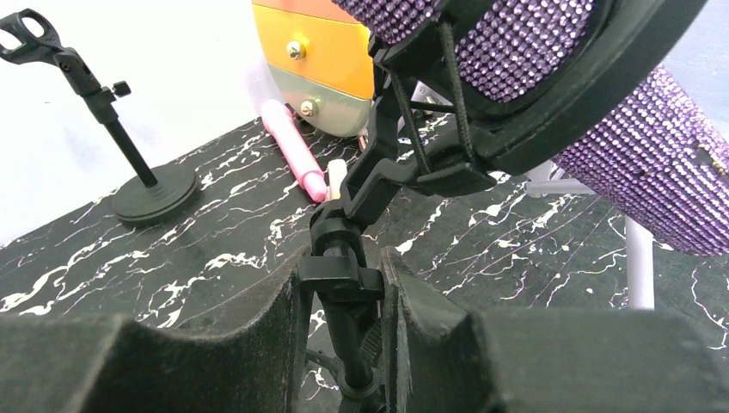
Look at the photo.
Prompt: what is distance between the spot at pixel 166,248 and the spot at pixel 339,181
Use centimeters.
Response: Roughly 21.2 cm

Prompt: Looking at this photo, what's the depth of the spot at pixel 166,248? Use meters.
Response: Roughly 0.422 m

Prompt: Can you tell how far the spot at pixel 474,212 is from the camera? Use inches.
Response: Roughly 15.8 in

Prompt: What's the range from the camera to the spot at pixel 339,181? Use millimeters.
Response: Roughly 448 mm

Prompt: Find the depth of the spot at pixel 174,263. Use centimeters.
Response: Roughly 40.2 cm

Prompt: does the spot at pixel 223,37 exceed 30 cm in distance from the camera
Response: Yes

